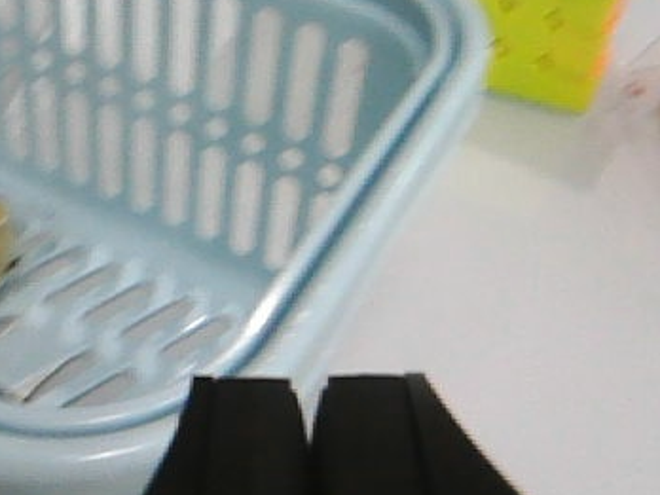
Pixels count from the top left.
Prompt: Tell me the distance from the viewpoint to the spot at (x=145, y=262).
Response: 462 mm

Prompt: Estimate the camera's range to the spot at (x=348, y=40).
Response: 347 mm

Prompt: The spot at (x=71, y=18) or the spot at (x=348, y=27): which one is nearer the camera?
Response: the spot at (x=348, y=27)

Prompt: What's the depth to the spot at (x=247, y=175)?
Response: 414 mm

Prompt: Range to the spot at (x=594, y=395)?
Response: 442 mm

